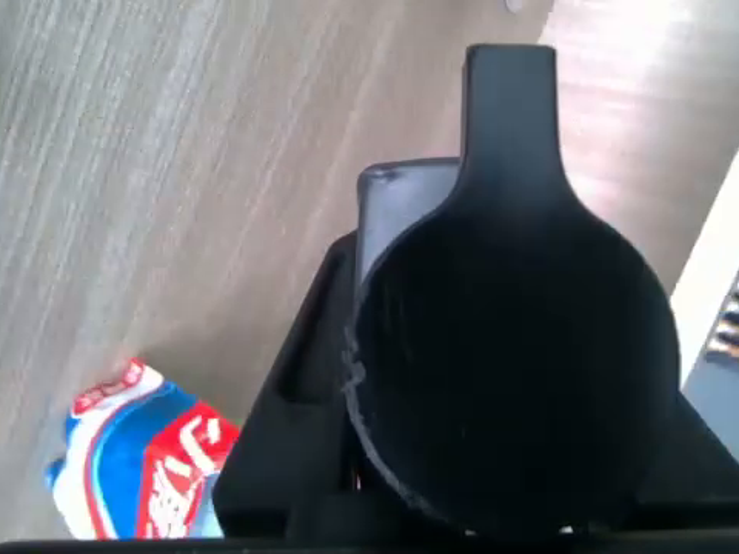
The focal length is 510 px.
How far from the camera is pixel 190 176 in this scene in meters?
0.30

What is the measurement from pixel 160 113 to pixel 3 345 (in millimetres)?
146

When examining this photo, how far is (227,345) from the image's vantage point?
375 millimetres

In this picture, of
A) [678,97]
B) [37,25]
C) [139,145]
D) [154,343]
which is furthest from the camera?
[678,97]

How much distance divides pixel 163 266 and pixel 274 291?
9.3 centimetres

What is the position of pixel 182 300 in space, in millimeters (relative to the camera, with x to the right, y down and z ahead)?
(-121, 15, 334)

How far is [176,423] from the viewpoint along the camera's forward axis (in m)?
0.27

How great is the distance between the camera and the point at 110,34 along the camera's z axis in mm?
247

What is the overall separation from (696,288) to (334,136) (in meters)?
0.26

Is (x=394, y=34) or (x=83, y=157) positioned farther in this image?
(x=394, y=34)

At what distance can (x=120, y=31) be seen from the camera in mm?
250

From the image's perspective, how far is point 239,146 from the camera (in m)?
0.32

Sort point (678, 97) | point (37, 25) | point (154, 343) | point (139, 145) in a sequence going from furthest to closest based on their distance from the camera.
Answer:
1. point (678, 97)
2. point (154, 343)
3. point (139, 145)
4. point (37, 25)

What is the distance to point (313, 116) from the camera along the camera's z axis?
35.2 cm

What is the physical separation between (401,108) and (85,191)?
24.4 centimetres

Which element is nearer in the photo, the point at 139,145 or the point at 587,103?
the point at 139,145

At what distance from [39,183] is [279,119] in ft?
0.47

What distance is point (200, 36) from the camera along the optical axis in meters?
0.28

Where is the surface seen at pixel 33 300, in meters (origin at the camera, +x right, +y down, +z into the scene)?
(-0.175, 0.012, 0.270)

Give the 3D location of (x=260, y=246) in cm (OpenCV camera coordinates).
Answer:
(-7.6, -2.1, 36.2)

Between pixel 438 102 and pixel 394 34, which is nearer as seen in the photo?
pixel 394 34

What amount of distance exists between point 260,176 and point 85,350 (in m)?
0.15

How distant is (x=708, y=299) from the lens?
27.3 cm
